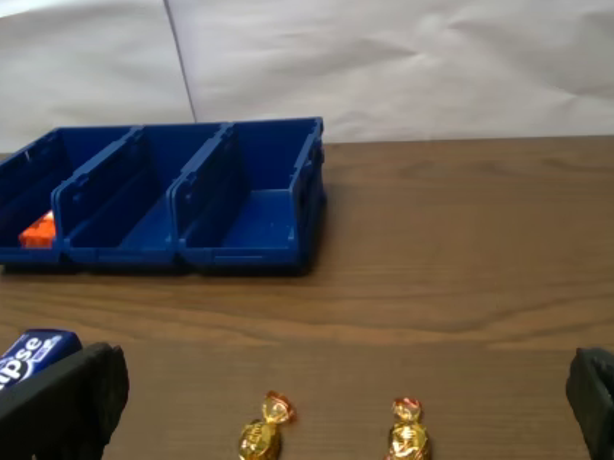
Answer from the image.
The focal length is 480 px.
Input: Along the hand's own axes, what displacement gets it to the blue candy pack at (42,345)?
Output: 20.6cm to the left; 15.6cm down; 15.2cm forward
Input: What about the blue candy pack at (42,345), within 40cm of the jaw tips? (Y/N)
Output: Y
